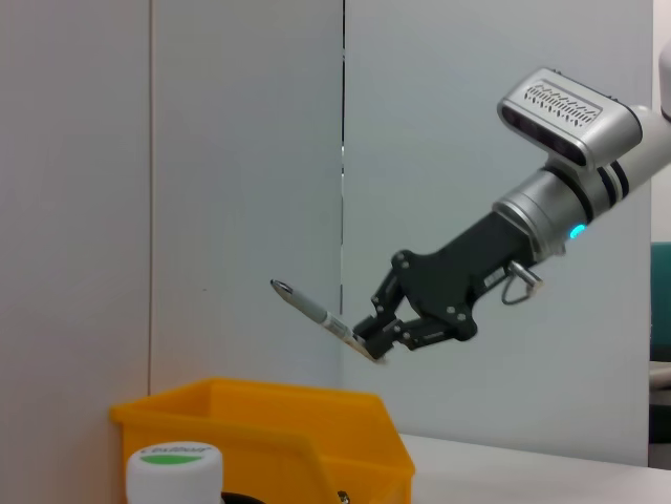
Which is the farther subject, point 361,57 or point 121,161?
point 361,57

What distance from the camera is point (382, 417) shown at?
56.6cm

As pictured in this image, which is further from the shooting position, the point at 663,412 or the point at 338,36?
the point at 663,412

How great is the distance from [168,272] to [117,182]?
0.325ft

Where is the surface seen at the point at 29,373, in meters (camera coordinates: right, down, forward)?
(-0.212, 0.084, 0.458)

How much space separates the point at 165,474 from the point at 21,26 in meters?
0.368

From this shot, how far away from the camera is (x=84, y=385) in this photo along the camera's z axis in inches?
19.87

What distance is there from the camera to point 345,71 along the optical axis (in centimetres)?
91.9

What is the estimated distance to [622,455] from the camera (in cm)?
79.2

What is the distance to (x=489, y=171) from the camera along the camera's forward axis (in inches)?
33.24

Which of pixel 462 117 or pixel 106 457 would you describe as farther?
pixel 462 117

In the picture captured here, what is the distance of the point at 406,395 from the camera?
2.941ft

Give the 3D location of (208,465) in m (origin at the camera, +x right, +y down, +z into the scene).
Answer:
(-0.040, 0.070, 0.214)

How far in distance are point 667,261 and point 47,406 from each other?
170.1cm

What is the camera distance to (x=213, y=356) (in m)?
0.656

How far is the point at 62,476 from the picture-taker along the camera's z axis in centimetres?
48.7

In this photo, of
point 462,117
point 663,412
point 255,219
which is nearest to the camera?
point 255,219

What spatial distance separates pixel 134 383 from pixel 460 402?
1.557ft

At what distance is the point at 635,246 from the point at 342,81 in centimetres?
44.8

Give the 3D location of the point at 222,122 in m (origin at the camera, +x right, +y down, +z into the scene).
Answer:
(-0.109, -0.137, 0.663)

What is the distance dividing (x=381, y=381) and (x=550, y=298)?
0.852 ft

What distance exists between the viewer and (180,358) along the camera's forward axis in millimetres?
609

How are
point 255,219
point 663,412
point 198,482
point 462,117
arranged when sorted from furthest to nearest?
1. point 663,412
2. point 462,117
3. point 255,219
4. point 198,482
